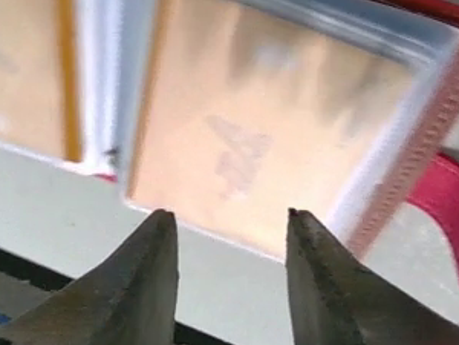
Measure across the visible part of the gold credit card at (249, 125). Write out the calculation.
True size ≈ 5.5 cm
Endpoints: (145, 87), (357, 166)
Size in the image = √((357 − 145)² + (166 − 87)²) = 226 px
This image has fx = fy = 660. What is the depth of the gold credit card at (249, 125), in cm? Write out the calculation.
Distance from the camera = focal length × true size ÷ size in the image = 660 × 5.5 ÷ 226 = 16.1 cm
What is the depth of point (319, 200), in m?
0.175
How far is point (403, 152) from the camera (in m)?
0.156
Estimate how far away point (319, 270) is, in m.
0.105
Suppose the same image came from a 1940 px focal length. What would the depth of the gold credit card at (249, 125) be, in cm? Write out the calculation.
Distance from the camera = focal length × true size ÷ size in the image = 1940 × 5.5 ÷ 226 = 47.2 cm
